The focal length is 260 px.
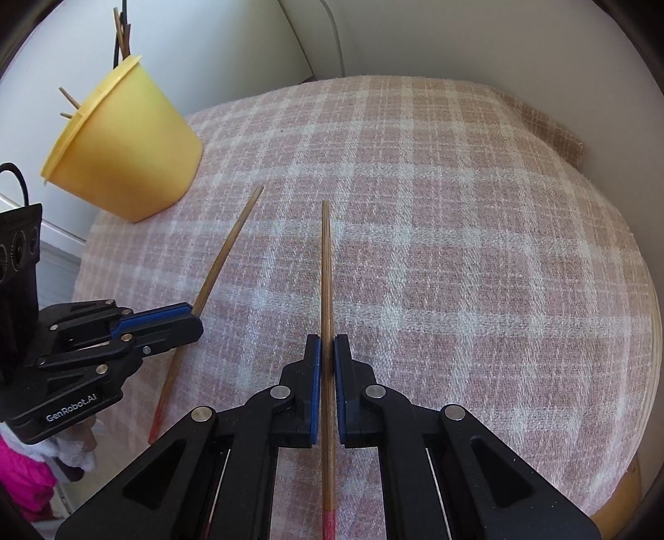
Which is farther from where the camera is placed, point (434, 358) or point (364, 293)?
point (364, 293)

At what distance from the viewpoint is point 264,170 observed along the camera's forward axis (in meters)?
0.188

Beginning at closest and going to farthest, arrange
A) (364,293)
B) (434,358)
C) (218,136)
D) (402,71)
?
1. (434,358)
2. (364,293)
3. (218,136)
4. (402,71)

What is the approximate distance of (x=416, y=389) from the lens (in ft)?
0.374

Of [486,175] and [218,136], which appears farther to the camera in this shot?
[218,136]

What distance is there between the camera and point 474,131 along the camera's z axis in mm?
146

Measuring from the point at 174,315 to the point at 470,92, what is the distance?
11.61 inches

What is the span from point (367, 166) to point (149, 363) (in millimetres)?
232

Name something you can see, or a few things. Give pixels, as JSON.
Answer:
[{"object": "yellow plastic cup", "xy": [124, 145]}]

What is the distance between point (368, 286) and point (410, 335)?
0.034 m

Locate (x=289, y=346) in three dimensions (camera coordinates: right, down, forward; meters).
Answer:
(-0.022, 0.040, 0.141)

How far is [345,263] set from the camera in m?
0.146

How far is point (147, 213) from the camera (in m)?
0.216

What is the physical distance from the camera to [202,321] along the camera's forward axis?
0.536 ft

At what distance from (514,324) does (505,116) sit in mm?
167

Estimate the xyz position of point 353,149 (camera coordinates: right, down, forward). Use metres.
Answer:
(0.019, -0.091, 0.170)

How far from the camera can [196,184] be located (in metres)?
0.213

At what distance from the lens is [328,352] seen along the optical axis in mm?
119
